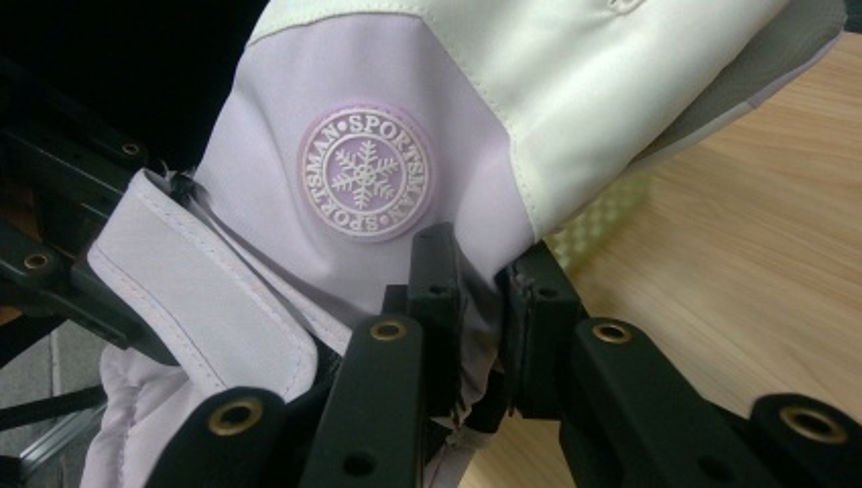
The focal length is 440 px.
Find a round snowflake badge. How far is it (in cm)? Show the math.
Location: (364, 173)
Edge pixels: (366, 108), (366, 236)
Size in the image = 236 - 108 = 128 px
True size ≈ 2.5 cm
Depth = focal length × true size / size in the image = 440 × 2.5 / 128 = 8.6 cm
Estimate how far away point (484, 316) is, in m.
0.096
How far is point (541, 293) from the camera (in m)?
0.079
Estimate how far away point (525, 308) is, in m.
0.078
